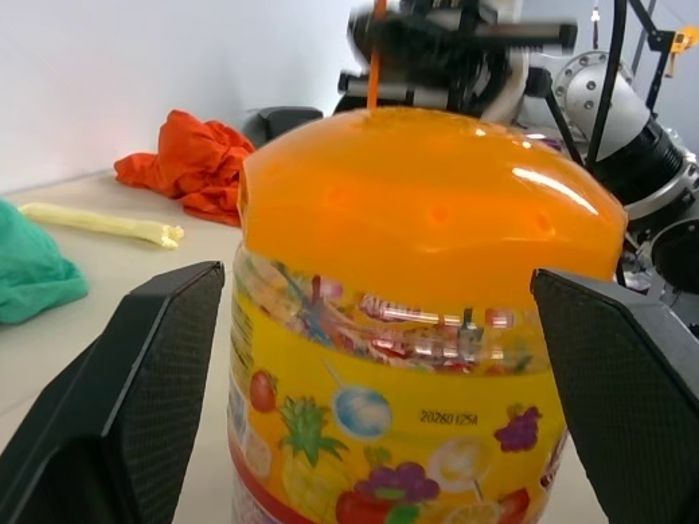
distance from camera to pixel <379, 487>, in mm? 144 mm
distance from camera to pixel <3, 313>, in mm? 391 mm
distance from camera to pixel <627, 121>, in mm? 325 mm
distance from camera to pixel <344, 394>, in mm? 139 mm
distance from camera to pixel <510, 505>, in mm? 152 mm
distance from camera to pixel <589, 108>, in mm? 318 mm
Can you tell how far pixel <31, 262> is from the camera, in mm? 419 mm
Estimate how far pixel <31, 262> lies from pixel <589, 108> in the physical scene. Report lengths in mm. 423 mm
